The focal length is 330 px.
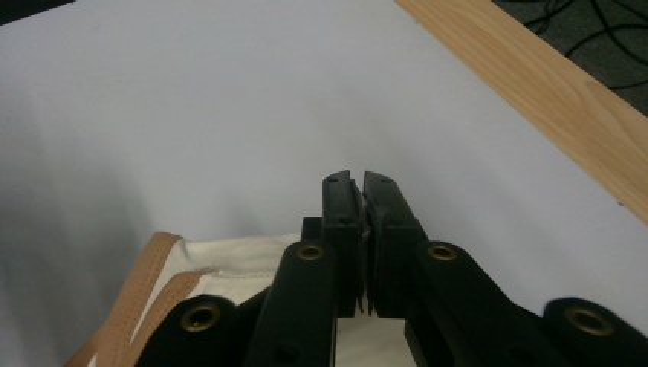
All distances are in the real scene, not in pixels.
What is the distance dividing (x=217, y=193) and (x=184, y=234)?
0.032m

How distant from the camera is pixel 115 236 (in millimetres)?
202

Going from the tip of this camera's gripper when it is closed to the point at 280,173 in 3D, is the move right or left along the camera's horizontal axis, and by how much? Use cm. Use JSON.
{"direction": "left", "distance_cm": 3.7}

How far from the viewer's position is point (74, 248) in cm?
19.9

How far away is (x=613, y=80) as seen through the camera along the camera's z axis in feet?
3.466

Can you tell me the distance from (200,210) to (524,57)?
29.4 cm

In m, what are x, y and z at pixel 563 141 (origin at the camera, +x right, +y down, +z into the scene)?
(0.182, -0.032, 0.250)

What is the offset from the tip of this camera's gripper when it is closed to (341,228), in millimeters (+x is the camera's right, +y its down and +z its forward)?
(-4, 5, -31)

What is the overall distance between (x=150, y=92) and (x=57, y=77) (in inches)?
3.21

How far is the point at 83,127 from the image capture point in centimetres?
23.9

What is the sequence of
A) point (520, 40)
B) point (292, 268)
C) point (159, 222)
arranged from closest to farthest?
point (292, 268) < point (159, 222) < point (520, 40)

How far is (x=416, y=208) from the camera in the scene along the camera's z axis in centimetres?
20.4

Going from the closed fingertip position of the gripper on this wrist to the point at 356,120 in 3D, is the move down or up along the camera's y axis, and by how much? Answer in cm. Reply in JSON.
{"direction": "up", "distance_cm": 5.1}

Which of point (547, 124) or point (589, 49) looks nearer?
point (547, 124)

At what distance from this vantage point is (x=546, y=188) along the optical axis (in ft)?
0.682

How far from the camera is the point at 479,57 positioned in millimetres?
290

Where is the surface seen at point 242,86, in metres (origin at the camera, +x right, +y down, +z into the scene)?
(-0.062, -0.074, 0.253)

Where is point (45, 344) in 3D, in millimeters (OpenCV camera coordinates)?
(-148, 86, 175)

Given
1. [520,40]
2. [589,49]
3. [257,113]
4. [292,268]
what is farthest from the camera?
[589,49]

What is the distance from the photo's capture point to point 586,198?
20.5 centimetres

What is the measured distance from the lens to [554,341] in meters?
0.057

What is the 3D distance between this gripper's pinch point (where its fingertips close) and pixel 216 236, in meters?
0.117

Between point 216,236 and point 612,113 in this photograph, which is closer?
point 216,236

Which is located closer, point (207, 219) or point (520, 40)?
point (207, 219)

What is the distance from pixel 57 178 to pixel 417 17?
1.054 ft

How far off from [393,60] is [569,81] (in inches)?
5.95

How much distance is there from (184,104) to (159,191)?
0.071m
